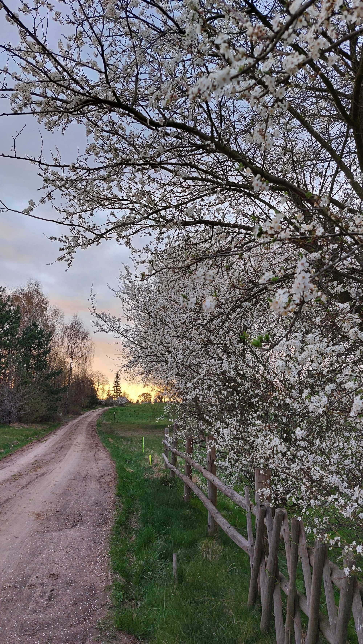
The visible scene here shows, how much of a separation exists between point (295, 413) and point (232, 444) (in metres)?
1.78

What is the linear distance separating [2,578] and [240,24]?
6412 millimetres

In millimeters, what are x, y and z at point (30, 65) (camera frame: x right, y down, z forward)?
(-1337, -2276, 3191)

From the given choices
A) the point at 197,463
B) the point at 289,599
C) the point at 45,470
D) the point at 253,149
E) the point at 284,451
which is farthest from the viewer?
the point at 45,470

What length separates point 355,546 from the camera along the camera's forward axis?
8.39 ft

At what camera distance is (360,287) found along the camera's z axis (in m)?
3.89

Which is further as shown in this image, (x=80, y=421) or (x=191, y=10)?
(x=80, y=421)

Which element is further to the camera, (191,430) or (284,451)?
(191,430)

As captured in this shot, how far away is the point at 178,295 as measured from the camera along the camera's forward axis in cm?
824

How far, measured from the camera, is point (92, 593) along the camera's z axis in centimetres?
440

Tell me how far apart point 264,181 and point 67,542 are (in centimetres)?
609

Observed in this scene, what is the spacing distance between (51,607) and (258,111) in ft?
17.6

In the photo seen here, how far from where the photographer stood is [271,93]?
2131mm

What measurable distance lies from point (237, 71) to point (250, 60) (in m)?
0.92

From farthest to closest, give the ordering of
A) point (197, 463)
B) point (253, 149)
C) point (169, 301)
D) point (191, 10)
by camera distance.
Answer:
point (169, 301) → point (197, 463) → point (253, 149) → point (191, 10)

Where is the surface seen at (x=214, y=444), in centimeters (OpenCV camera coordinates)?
(53, 200, 586)

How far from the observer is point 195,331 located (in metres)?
5.72

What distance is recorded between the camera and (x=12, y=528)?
20.6 ft

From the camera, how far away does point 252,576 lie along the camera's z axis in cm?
375

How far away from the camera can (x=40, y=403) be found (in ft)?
80.5

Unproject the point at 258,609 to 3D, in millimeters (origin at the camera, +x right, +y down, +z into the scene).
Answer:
(793, 2958, 3693)

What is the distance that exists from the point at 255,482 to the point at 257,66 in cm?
487

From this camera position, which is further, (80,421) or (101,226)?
(80,421)
